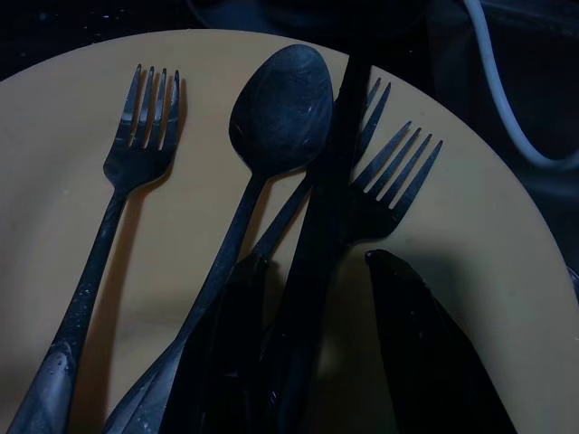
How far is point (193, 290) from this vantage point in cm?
11.1

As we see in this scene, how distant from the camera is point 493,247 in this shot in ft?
0.414

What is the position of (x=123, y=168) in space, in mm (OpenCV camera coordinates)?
(-58, -16, 127)

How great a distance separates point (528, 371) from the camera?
0.104m

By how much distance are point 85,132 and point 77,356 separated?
0.278ft

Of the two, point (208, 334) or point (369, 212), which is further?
point (369, 212)

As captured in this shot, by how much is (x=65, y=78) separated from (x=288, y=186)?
94mm

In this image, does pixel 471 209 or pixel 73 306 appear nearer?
pixel 73 306

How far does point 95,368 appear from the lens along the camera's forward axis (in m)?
0.098

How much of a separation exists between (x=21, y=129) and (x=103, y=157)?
27 mm

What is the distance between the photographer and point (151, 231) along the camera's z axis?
119mm

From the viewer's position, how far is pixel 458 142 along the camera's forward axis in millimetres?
150

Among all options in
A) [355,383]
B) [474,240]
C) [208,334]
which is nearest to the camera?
[208,334]

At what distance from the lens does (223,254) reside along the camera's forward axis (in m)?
0.113

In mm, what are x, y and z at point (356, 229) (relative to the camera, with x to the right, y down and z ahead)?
(22, 5, 127)

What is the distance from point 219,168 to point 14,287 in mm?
73

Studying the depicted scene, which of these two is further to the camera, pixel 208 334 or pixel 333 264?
pixel 333 264

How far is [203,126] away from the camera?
145mm

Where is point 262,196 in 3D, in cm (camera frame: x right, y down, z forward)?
(-1.0, -0.6, 13.0)

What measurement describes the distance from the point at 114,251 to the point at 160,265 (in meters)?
0.015

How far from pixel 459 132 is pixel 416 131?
0.057ft

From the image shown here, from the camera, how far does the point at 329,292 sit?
4.41 inches

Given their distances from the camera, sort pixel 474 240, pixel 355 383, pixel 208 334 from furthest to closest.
pixel 474 240, pixel 355 383, pixel 208 334
